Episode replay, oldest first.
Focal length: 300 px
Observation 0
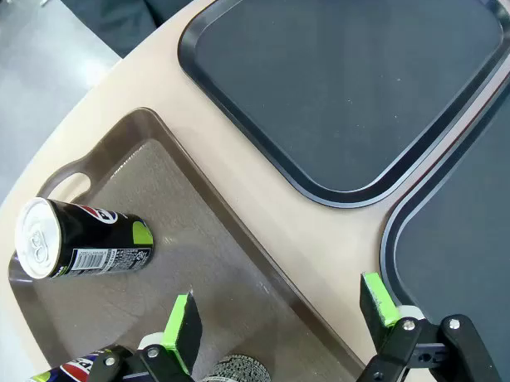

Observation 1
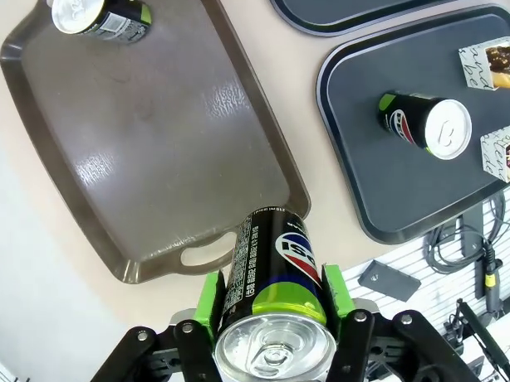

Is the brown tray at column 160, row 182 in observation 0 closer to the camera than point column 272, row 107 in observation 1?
yes
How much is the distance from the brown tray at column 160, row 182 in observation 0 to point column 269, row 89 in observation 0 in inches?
about 5.1 inches
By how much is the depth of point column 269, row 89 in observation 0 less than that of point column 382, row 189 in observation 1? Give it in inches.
3.9 inches
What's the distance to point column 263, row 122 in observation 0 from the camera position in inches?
about 10.1 inches
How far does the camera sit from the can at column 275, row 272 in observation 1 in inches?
about 4.7 inches
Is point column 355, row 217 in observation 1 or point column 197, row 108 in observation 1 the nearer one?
point column 197, row 108 in observation 1
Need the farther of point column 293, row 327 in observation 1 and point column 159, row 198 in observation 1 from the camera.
point column 159, row 198 in observation 1
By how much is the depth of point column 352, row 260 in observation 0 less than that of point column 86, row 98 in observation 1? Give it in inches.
3.3 inches
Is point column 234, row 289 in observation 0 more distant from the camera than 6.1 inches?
yes
